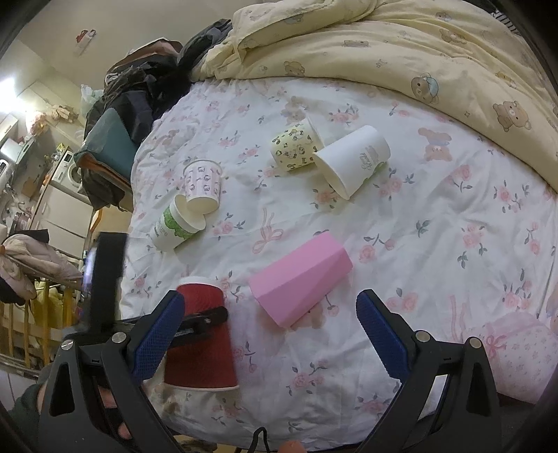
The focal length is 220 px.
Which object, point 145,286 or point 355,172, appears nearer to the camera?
point 355,172

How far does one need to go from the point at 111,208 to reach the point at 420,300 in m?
2.474

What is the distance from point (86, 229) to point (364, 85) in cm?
299.3

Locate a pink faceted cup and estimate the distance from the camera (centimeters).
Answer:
(300, 279), 19.3 centimeters

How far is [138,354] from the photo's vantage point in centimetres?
6.0

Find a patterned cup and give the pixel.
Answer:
[296, 145]

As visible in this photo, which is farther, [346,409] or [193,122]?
[193,122]

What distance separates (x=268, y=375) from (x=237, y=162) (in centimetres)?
34.0

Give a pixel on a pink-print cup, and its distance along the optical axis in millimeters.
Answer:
[204,188], 315 millimeters

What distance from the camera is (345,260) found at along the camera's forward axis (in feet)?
0.655

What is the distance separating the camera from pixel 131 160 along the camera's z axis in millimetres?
564

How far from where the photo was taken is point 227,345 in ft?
0.680

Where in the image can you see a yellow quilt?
(419, 45)

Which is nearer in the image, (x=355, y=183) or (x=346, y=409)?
(x=346, y=409)

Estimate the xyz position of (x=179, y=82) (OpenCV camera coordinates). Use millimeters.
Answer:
(-412, -673, 729)

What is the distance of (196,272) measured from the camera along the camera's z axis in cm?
31.5

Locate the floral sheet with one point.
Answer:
(436, 244)

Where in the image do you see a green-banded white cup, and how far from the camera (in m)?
(174,227), 0.303 m

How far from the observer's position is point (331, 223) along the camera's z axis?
0.255 meters

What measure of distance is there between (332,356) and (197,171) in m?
0.319

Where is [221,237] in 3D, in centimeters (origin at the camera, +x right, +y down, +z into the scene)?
(-7.4, 0.8, 31.9)

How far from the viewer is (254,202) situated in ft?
1.048

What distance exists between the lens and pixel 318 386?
17.6 centimetres
